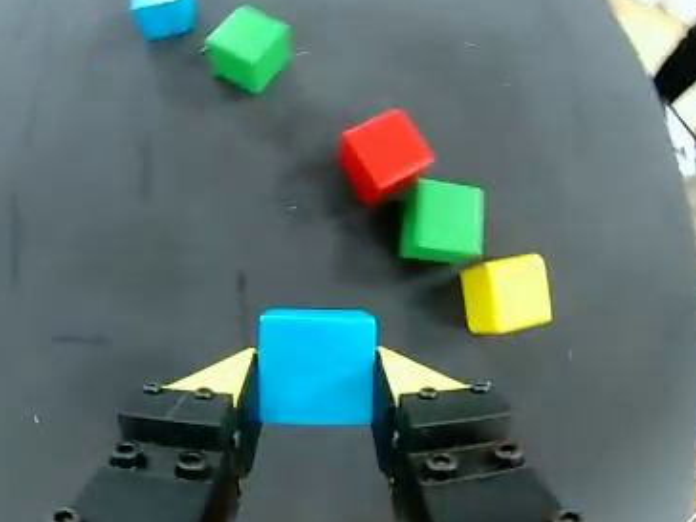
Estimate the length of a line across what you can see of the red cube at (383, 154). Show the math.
Actual size ≈ 3.4 cm
Edge pixels: (363, 121), (403, 187)
Size in the image = √((403 − 363)² + (187 − 121)²) = 77 px
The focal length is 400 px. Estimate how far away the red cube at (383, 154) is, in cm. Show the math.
Distance = focal length × actual size ÷ size in the image = 400 × 3.4 ÷ 77 = 17.7 cm
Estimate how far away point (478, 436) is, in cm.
6.9
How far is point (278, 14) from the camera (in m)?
0.230
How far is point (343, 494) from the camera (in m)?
0.157
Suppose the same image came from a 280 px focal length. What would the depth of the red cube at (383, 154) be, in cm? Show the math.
Distance = focal length × actual size ÷ size in the image = 280 × 3.4 ÷ 77 = 12.4 cm
